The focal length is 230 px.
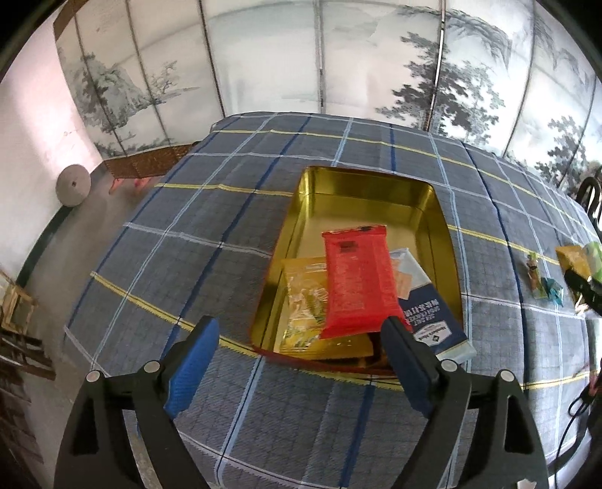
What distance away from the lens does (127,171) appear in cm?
145.7

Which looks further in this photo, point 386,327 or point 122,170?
point 122,170

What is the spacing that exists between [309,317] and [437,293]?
107 millimetres

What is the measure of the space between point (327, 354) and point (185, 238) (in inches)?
9.60

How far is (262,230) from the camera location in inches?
11.57

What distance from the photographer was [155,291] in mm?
248

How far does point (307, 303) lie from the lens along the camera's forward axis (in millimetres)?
181

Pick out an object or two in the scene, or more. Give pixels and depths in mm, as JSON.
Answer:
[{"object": "red packet", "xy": [356, 278], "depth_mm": 171}, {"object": "gold tin", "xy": [432, 210], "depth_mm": 257}]

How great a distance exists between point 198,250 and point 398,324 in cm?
26.0

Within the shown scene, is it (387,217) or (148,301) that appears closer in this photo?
(148,301)

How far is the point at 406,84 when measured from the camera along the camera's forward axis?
68.6cm

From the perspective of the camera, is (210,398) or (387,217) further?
(387,217)

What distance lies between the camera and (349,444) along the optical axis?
0.480 ft

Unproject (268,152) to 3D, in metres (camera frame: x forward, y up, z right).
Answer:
(0.414, 0.199, -0.061)

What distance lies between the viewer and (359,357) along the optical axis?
169 millimetres

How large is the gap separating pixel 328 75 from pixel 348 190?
0.833m

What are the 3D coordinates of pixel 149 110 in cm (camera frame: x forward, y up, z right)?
(99.5, 89.7, -93.4)

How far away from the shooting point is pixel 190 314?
229mm
